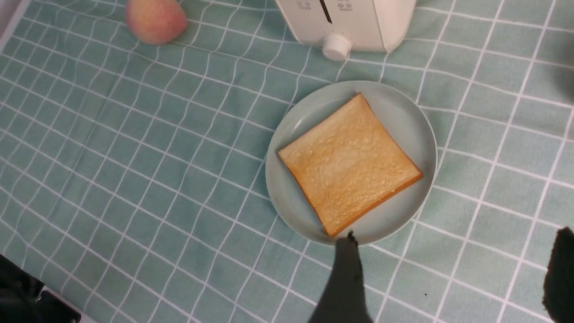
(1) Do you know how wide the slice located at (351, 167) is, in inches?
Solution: 4.3
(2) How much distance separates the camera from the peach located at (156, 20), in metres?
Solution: 0.558
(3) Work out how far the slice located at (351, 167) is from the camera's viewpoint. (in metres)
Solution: 0.424
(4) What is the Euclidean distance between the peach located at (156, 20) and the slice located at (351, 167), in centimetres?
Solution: 34.7
